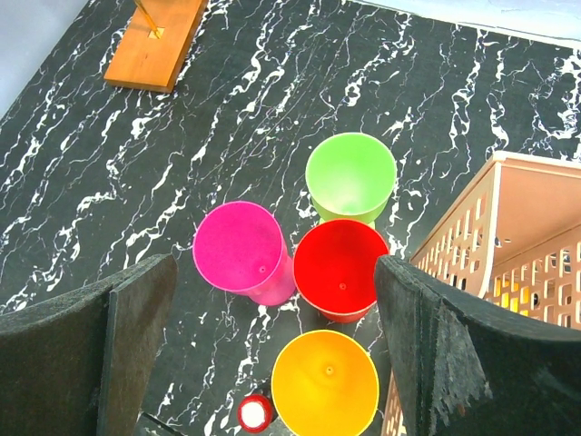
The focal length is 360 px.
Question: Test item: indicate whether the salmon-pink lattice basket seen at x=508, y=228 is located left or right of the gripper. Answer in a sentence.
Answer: The side of the gripper that the salmon-pink lattice basket seen at x=508, y=228 is on is the right.

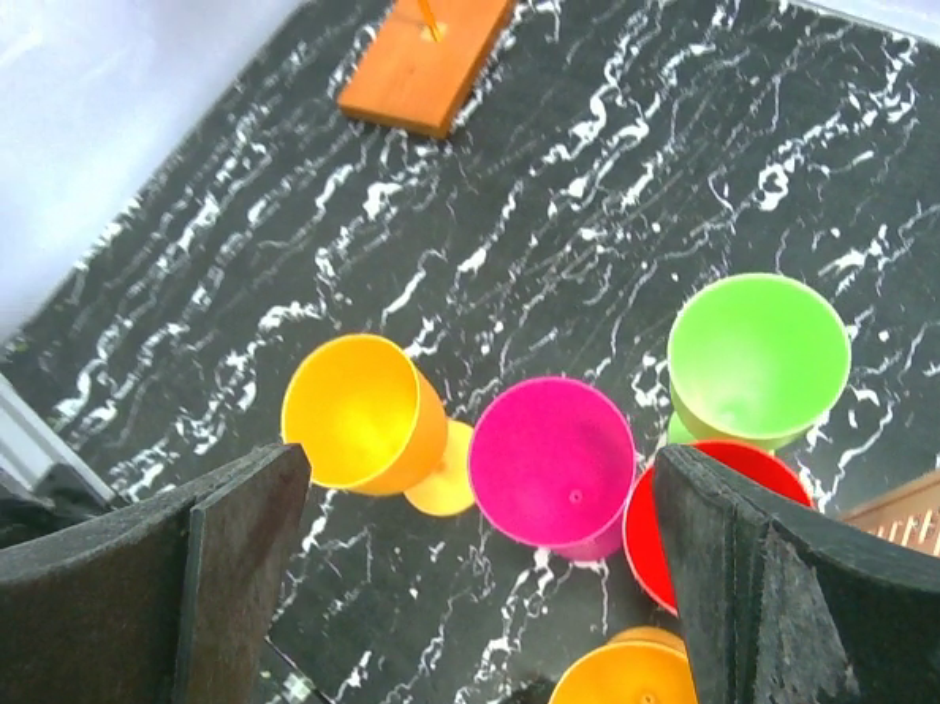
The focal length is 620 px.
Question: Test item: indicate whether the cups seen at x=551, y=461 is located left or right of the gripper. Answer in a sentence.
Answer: The side of the gripper that the cups seen at x=551, y=461 is on is the right.

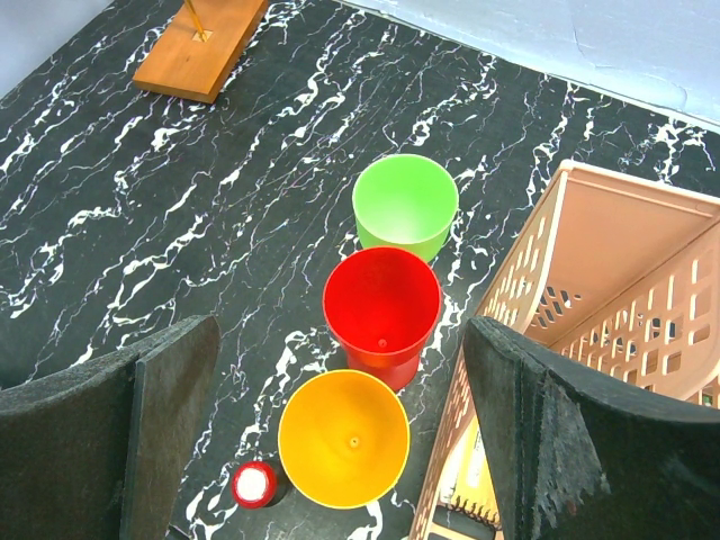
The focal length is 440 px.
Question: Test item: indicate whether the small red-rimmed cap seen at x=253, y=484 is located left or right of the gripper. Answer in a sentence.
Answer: The side of the gripper that the small red-rimmed cap seen at x=253, y=484 is on is the left.

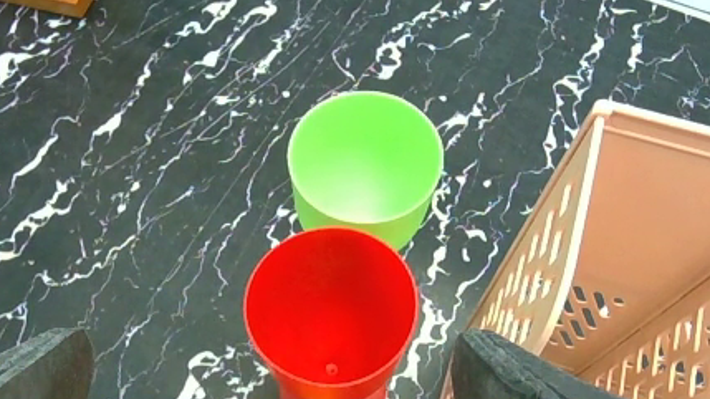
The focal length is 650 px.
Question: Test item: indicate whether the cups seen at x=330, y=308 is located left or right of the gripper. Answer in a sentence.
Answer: The side of the gripper that the cups seen at x=330, y=308 is on is the right.

